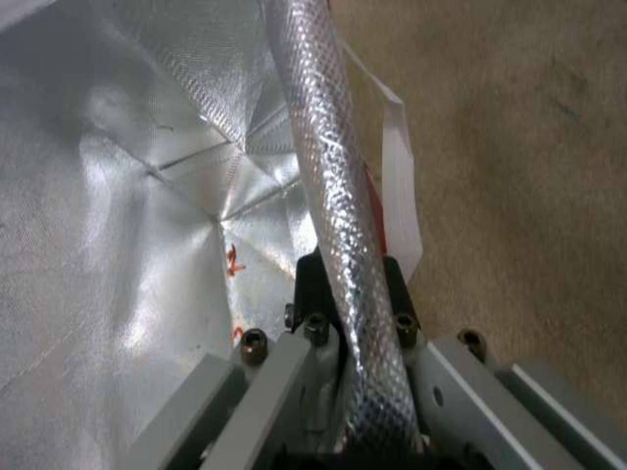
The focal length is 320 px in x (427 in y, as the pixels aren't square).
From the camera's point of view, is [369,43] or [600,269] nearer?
[600,269]

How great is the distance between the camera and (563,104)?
0.54 metres

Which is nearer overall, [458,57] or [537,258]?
[537,258]

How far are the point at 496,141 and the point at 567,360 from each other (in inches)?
10.99

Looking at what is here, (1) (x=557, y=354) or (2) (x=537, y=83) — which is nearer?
(1) (x=557, y=354)

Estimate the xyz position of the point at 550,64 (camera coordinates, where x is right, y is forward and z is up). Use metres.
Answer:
(0.436, 0.572, 0.241)

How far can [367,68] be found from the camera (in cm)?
66.1

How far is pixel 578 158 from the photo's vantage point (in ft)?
1.63

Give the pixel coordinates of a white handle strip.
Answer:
[400, 183]

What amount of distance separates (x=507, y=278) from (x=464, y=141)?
7.76 inches

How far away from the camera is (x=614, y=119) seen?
0.51 m

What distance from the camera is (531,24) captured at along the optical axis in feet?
2.01

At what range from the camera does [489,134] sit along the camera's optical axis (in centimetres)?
54.6

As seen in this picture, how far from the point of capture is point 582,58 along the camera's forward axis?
564 millimetres

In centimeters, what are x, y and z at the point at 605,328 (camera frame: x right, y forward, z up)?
(37.9, 40.6, -8.8)

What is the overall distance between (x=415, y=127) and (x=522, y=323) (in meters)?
0.30

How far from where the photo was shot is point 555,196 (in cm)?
48.4

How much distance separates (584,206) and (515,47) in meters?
0.28
